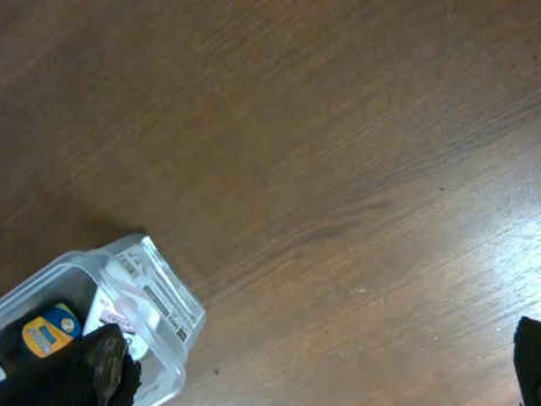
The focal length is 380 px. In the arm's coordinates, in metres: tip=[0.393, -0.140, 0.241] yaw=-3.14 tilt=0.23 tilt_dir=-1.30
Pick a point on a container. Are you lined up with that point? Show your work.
Container: at (125, 268)
Where the gripper would land: (324, 189)
Offset right in the picture ≈ -0.157 m
Offset up in the picture ≈ -0.057 m
Picture right, in the arm's axes = (cos(yaw), sin(yaw)) = (cos(-3.14), sin(-3.14)) = (-1.000, -0.002)
Picture up, in the arm's axes = (-sin(yaw), cos(yaw)) = (0.002, -1.000)
Move = offset right · picture right + offset up · picture up = -0.157 · (-1.000, -0.002) + (-0.057) · (0.002, -1.000) = (0.157, 0.057) m
Target = tip + move = (0.393, -0.140) + (0.157, 0.057) = (0.550, -0.083) m
Distance to move = √(0.157² + 0.057²) = 0.167 m
Lined up (within 0.02 m)? 0.167 ≥ 0.02, so no
